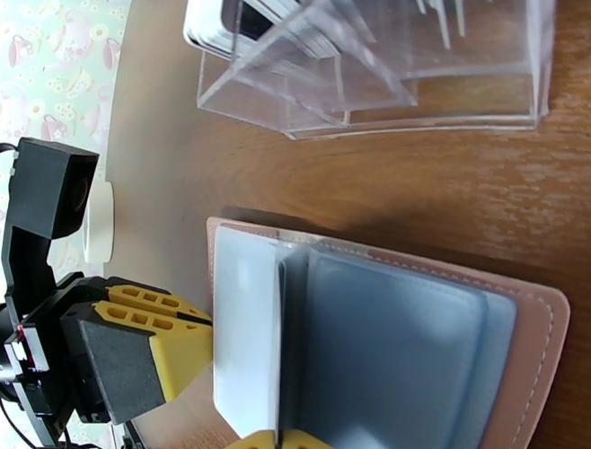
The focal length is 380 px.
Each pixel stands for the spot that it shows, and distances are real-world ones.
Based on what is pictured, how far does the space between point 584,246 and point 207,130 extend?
19.7 centimetres

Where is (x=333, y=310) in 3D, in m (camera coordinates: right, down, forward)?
(0.012, 0.026, 0.115)

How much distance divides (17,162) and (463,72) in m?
0.180

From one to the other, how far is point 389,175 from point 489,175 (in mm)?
32

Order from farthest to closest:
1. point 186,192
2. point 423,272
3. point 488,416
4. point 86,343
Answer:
point 186,192, point 86,343, point 423,272, point 488,416

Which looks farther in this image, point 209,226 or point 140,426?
point 140,426

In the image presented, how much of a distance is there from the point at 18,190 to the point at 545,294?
19.9 cm

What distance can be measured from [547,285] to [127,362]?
0.162 metres

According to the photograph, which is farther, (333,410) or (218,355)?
(218,355)

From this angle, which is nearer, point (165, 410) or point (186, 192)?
point (186, 192)

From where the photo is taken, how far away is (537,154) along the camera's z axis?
7.0 cm

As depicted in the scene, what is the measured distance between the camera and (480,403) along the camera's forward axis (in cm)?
7.5

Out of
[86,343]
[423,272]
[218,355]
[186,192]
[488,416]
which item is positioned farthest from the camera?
[186,192]

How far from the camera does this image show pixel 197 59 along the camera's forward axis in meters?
0.234

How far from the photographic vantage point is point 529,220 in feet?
0.236

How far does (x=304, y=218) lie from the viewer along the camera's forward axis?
0.451 feet

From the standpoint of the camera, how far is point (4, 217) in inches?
20.21

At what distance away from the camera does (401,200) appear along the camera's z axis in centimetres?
10.3

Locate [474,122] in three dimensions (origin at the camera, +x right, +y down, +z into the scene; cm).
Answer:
(4.4, -2.6, 8.3)

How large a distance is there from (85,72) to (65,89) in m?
0.048

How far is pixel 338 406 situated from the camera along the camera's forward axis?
0.362 feet

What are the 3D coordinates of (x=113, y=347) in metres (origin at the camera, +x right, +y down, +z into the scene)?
(-0.081, 0.054, 0.148)

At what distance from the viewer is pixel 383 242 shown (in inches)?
4.23
